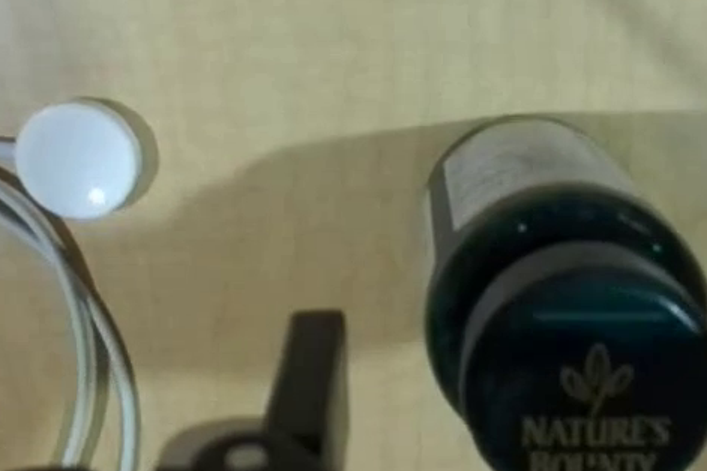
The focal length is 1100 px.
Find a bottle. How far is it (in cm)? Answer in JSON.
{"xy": [566, 317], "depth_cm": 16.0}
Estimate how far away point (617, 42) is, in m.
0.26
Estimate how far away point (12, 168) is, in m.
0.26
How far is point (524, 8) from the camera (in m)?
0.25
